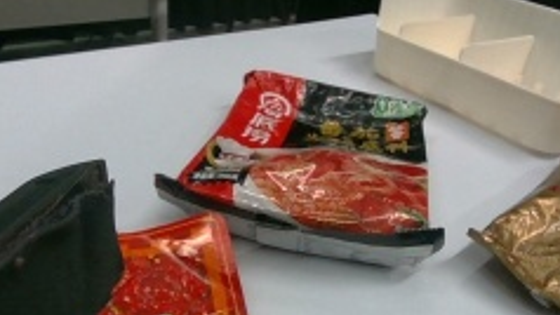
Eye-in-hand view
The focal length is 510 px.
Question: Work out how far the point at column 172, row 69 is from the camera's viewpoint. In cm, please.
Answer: 49.9 centimeters

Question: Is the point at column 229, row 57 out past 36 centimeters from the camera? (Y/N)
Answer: Y

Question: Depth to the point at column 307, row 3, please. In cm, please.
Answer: 166.2 centimeters

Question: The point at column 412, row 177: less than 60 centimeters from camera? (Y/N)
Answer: Y

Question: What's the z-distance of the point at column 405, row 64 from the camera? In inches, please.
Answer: 19.5 inches

